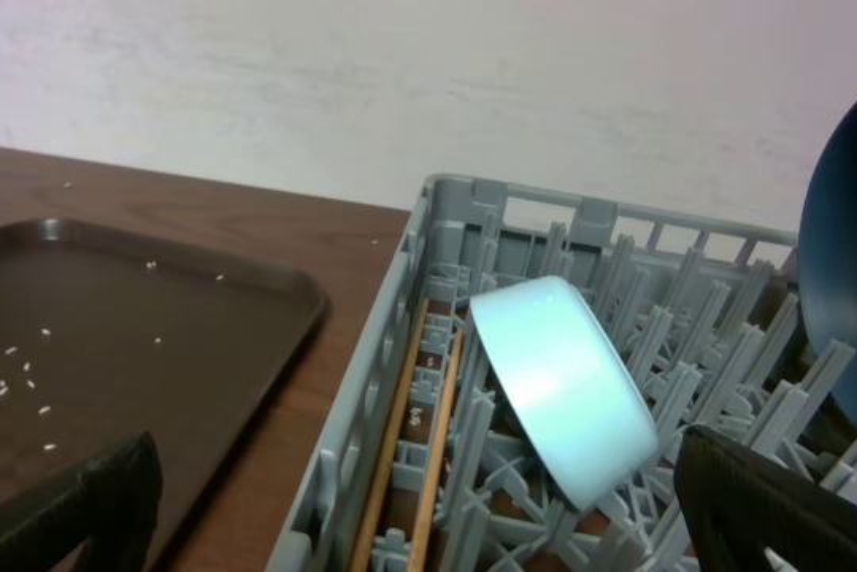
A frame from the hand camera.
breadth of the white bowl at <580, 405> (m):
0.051
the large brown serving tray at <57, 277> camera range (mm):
412
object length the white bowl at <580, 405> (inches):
3.9
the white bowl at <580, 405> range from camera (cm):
21.4
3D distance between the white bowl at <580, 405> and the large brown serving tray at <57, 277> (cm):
41.1
